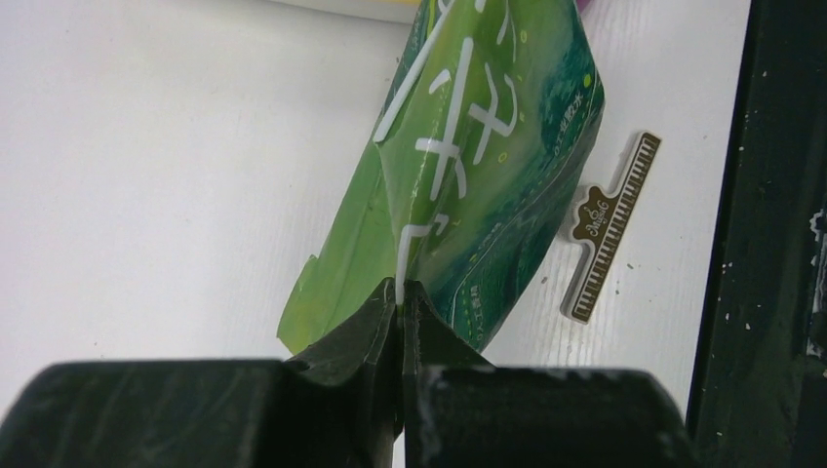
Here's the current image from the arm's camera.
In 3D, how far are the fingertips from the green bag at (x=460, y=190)? Give it in centimetres. -> I estimate 4.0 cm.
